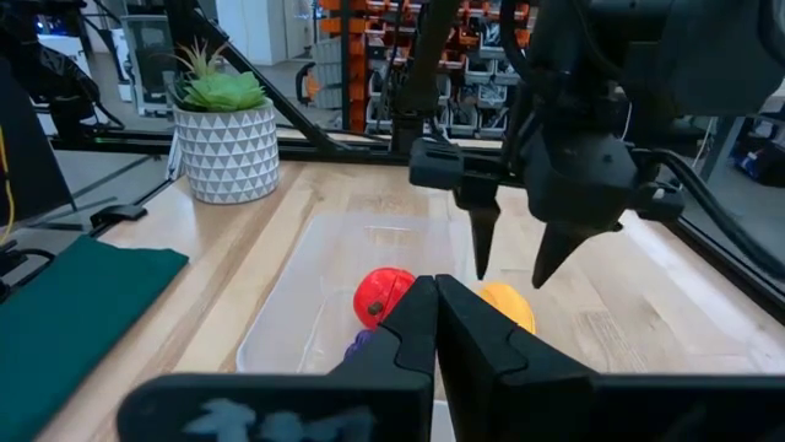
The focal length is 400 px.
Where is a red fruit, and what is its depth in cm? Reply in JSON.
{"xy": [388, 281], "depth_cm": 33.2}
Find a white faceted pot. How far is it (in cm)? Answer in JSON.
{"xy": [227, 141], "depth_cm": 51.8}
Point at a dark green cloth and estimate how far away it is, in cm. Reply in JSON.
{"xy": [66, 317], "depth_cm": 33.2}
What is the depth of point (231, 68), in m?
0.634
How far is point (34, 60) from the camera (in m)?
0.629
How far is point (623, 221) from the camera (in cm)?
56.7
